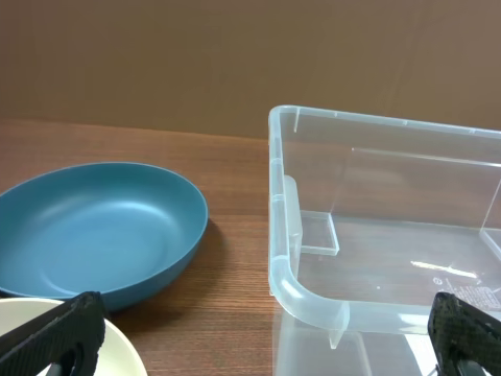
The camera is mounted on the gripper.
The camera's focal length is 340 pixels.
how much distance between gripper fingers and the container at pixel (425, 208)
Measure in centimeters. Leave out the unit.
38.7

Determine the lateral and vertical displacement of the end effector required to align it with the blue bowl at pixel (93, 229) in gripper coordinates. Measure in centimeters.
18.7 to the left / 12.5 down

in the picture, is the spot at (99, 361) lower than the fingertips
yes

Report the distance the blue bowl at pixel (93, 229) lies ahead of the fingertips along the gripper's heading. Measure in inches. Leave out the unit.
9.2

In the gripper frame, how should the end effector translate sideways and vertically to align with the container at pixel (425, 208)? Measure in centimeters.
19.8 to the right / 13.8 down

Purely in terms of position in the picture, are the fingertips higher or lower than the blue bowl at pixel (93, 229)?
lower

